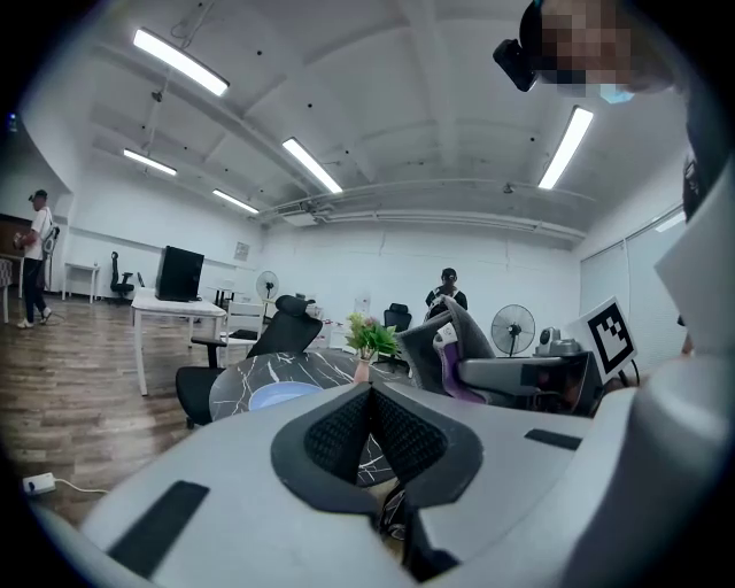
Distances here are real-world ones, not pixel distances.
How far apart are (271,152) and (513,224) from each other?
4.240 meters

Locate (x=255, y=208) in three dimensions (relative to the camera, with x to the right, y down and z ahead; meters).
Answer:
(-2.867, -2.275, 3.719)

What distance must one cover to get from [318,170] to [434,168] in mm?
2135

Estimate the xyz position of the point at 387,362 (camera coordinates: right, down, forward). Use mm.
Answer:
(369, 1176, 2955)

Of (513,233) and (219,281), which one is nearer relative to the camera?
(513,233)

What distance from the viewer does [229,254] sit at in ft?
13.773

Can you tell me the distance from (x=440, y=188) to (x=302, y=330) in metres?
3.429

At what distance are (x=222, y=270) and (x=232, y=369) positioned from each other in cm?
519.1

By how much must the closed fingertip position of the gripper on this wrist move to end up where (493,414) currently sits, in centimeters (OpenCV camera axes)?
(4.5, -0.4, -5.6)

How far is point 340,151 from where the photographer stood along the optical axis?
8.461 feet

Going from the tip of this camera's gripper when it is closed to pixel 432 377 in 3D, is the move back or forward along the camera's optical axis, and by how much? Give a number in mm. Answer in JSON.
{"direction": "forward", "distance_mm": 52}

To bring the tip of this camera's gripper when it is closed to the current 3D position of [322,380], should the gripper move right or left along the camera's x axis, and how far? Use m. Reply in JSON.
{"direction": "left", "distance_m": 0.191}

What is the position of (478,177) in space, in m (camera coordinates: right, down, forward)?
(2.101, -2.252, 2.543)

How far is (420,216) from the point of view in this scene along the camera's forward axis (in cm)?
286.2

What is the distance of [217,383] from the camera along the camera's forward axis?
0.419 meters

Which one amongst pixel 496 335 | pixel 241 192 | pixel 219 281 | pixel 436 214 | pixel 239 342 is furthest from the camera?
pixel 219 281

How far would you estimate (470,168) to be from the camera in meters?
2.421

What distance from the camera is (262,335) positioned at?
3.844 feet

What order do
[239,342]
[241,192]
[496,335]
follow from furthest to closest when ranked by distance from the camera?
[241,192] > [496,335] > [239,342]

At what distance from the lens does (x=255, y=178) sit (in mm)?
3132

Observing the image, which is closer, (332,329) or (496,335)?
(496,335)

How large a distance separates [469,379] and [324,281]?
400.8cm

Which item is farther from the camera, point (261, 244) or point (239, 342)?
point (261, 244)

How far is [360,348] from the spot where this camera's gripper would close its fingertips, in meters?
0.577

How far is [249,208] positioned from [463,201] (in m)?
4.863

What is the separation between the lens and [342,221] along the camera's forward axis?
373.7 centimetres

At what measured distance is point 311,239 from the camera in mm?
4373
